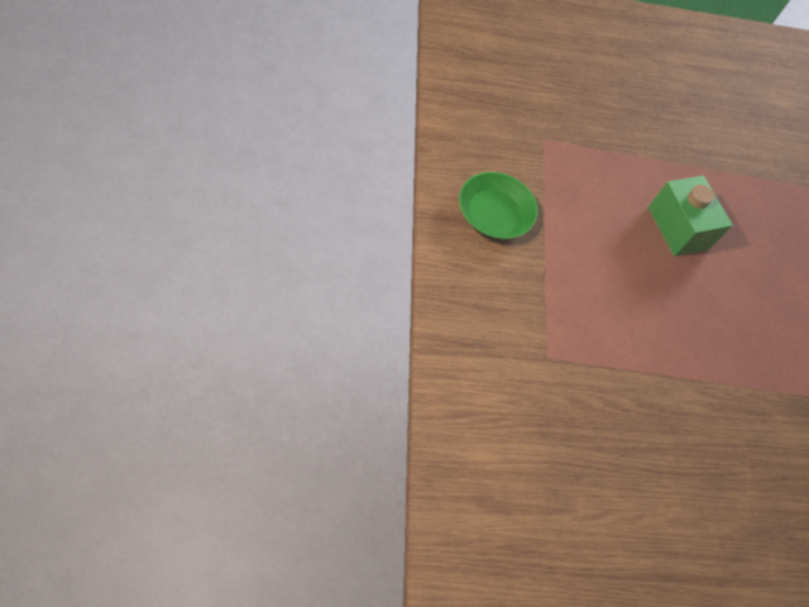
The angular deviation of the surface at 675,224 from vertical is 0 deg.
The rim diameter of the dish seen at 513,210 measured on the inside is 11 cm.
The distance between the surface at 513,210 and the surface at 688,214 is 24 cm.
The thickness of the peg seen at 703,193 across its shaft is 3 cm.
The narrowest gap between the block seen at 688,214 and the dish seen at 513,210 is 19 cm.
